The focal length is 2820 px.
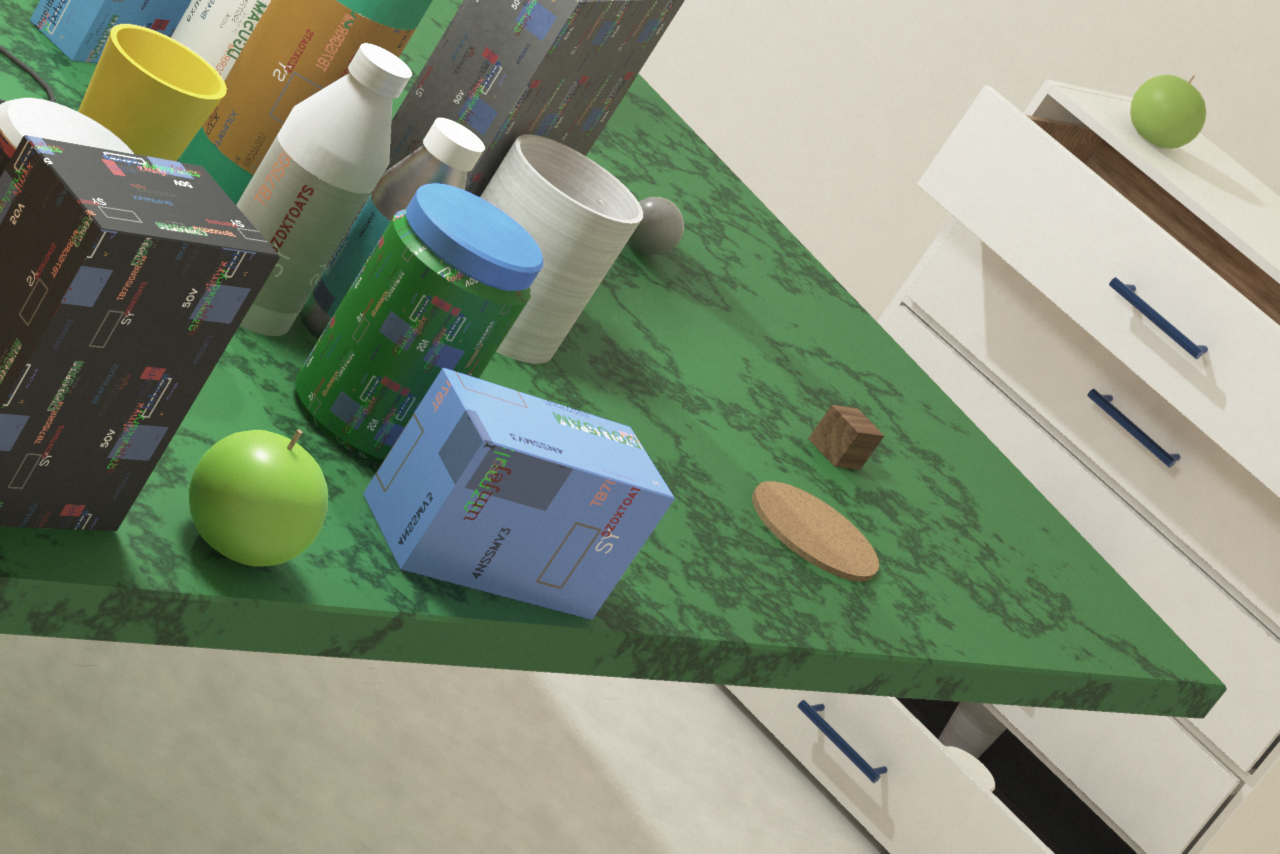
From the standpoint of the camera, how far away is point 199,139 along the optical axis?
156.6 centimetres

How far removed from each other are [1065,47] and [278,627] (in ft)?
9.805

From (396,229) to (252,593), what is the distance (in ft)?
0.756

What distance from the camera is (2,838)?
218.6 centimetres

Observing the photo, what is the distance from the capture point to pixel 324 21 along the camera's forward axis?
4.972 ft

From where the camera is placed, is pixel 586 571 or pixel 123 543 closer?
pixel 123 543

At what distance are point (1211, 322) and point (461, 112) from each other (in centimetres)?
132.0

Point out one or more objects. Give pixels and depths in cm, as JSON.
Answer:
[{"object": "box", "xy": [108, 321], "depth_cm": 114.5}, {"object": "jar", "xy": [417, 316], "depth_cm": 139.5}]

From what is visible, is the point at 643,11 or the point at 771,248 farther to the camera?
the point at 771,248

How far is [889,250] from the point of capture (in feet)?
13.834

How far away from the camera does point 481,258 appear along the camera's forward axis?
4.542 feet

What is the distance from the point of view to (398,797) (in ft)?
8.370

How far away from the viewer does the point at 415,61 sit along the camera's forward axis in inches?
78.79

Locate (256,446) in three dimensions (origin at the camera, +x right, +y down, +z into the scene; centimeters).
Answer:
(-17.0, 0.9, 125.3)

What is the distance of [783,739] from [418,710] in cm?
50.7

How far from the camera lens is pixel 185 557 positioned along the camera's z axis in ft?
4.111

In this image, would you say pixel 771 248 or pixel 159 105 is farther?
pixel 771 248

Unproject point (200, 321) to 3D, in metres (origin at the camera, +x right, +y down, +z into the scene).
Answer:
(-0.184, -0.044, 1.179)
